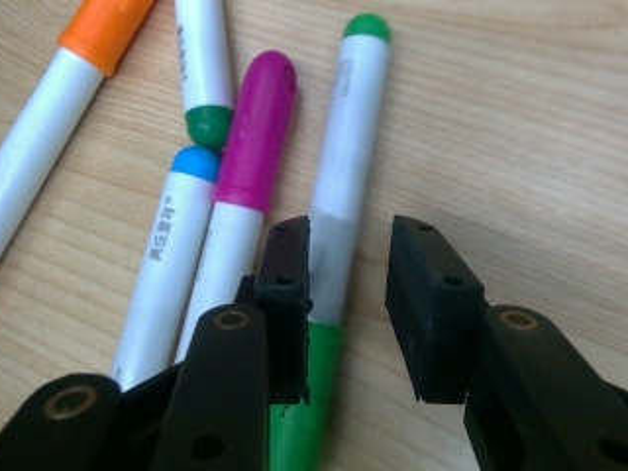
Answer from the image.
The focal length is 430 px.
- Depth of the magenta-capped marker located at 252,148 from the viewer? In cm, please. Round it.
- I'd estimate 12 centimeters.
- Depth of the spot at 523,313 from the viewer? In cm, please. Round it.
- I'd estimate 7 centimeters.
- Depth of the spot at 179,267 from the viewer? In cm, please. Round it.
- I'd estimate 12 centimeters.
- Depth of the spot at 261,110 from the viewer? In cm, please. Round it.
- I'd estimate 12 centimeters.
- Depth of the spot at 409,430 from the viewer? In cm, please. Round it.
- I'd estimate 12 centimeters.
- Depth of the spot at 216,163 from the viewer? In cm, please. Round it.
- I'd estimate 12 centimeters.
